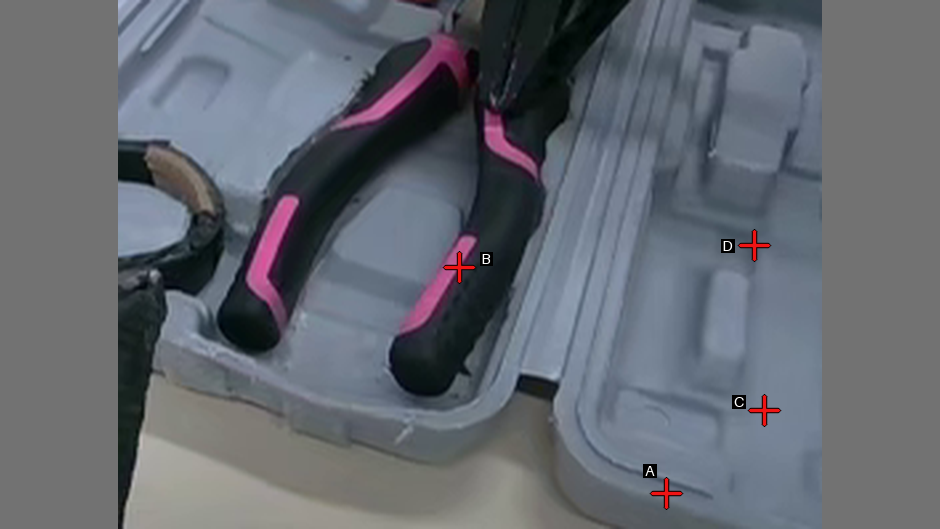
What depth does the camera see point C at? 20.9 cm.
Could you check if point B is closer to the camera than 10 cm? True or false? False.
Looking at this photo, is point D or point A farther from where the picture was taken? Point D.
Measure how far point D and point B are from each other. 7.4 cm.
